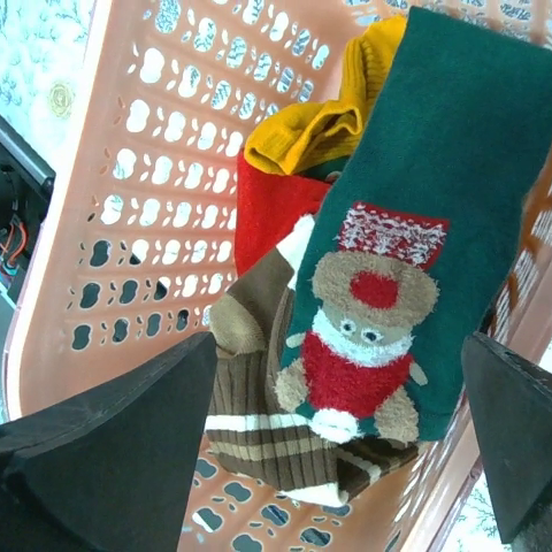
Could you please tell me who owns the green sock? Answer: I'm afraid the photo can't tell us who owns it.
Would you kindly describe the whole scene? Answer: A peach-coloured plastic basket with patterned cut-outs in its sides holds several knitted items. A green one with a festive reindeer design lies on top, with mustard, red and brown striped fabric beside and beneath it. Two dark gripper fingers reach in from the lower left and right edges.
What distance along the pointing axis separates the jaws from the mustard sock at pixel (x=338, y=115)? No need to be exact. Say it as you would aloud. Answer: six inches
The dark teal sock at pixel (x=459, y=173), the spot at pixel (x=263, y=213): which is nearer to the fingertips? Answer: the dark teal sock
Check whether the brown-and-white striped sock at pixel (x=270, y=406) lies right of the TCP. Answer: no
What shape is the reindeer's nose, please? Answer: The reindeer's nose is a rounded oval.
